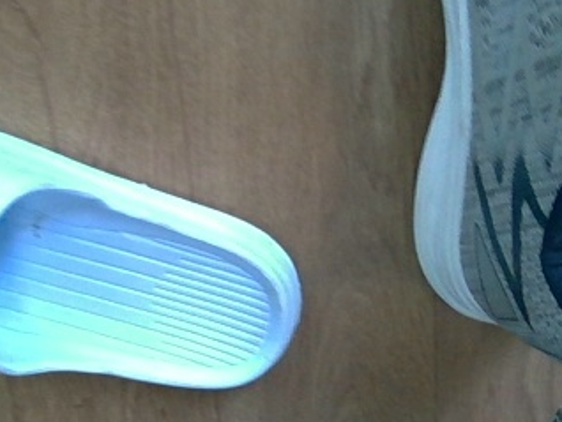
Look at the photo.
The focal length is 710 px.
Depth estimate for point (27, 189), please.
26.4 centimetres
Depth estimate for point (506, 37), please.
24.6 centimetres
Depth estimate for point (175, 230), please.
29.4 centimetres
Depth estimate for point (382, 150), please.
31.7 centimetres
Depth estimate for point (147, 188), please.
30.9 centimetres
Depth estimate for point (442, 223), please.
29.2 centimetres
